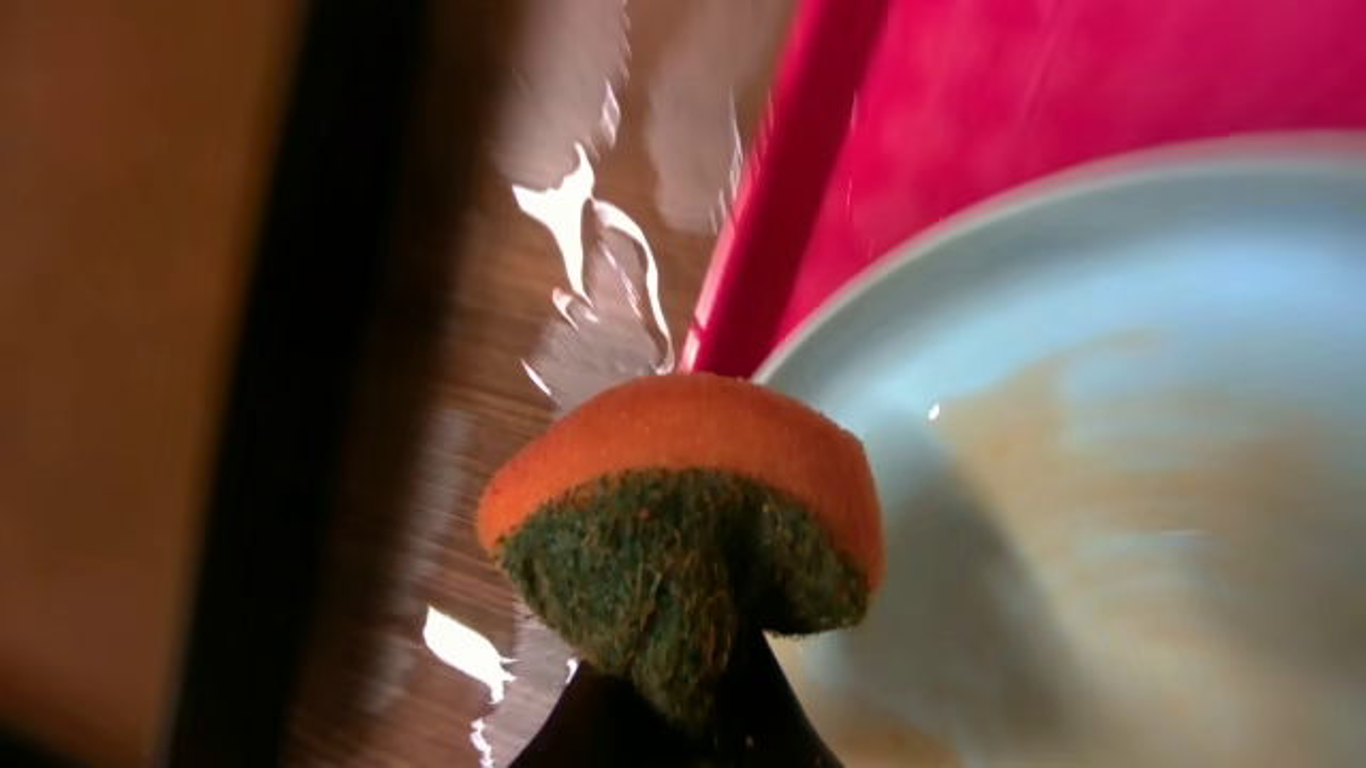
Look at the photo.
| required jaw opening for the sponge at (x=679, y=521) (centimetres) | 3.9 |
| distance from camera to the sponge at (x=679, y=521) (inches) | 2.8 |
